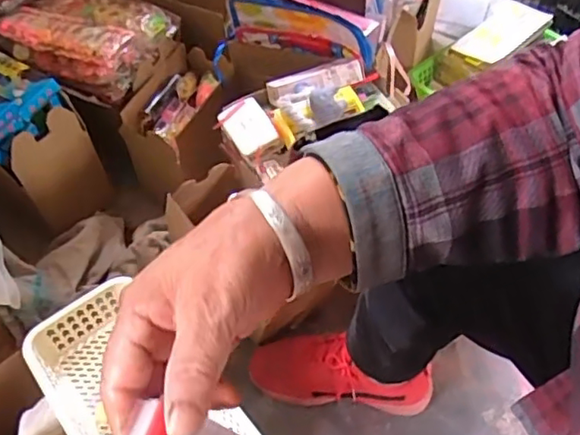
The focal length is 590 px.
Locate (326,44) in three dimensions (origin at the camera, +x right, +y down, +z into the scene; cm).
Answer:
(5.3, -25.1, 84.8)

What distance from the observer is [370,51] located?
0.865 metres

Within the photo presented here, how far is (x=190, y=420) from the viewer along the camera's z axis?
0.242 meters

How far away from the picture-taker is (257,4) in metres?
0.837

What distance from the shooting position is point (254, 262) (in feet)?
0.886

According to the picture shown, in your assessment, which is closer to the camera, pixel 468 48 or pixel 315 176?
pixel 315 176

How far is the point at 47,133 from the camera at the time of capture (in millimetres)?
852

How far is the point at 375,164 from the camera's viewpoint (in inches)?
11.79

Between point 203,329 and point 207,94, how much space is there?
2.394 ft

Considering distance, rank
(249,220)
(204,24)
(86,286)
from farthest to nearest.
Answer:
(204,24), (86,286), (249,220)

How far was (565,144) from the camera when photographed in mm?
327

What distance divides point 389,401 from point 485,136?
0.515 metres

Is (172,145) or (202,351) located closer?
(202,351)

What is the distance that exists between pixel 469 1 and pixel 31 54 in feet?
2.846

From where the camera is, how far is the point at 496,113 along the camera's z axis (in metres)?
0.321

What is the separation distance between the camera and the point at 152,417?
262 mm

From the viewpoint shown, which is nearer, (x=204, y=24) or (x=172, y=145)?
(x=172, y=145)

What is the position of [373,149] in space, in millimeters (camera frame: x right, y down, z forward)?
(44, -36, 305)

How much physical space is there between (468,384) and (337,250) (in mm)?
568

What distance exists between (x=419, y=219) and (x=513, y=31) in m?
0.887

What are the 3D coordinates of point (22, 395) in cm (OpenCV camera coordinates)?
(-30.6, 20.3, 68.8)

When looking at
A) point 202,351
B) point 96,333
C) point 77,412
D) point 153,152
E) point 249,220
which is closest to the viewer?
point 202,351

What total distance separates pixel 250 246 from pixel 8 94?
694 mm
